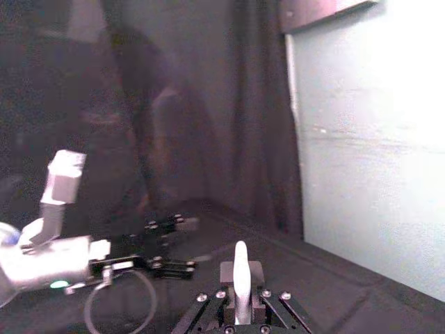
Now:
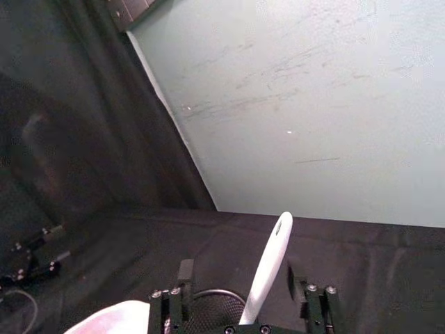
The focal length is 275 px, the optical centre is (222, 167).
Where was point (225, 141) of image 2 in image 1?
[353, 179]
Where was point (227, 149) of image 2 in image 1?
[351, 189]
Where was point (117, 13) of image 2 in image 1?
[289, 13]
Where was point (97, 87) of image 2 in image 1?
[238, 80]
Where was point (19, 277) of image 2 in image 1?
[156, 265]
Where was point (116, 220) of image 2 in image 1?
[216, 221]
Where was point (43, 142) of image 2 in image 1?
[170, 117]
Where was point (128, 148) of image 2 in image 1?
[242, 150]
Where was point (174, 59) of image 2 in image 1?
[331, 75]
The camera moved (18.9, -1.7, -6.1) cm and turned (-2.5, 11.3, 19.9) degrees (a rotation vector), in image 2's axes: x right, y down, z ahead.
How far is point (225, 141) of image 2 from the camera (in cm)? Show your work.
Match in image 1: (353, 179)
Lens distortion: small
With the camera's turn undone = (353, 179) rotated by (2.5, -11.3, -19.9) degrees = (287, 133)
Shift in x = 287 - 225 = 62 px
Pixels from centre = 287 - 222 = 65 px
Depth = (focal length × move right - pixels from centre × move ahead) / shift = (275 × 18.9 - 65 × (-6.1)) / 62 = (5197.5 - (-396.5)) / 62 = 5594 / 62 = 90.2 cm
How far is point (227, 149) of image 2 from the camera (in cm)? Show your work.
Match in image 1: (351, 189)
Lens distortion: small
With the camera's turn undone = (351, 189) rotated by (2.5, -11.3, -19.9) degrees = (289, 143)
Shift in x = 289 - 227 = 62 px
Pixels from centre = 289 - 222 = 67 px
Depth = (focal length × move right - pixels from centre × move ahead) / shift = (275 × 18.9 - 67 × (-6.1)) / 62 = (5197.5 - (-408.7)) / 62 = 5606.2 / 62 = 90.4 cm
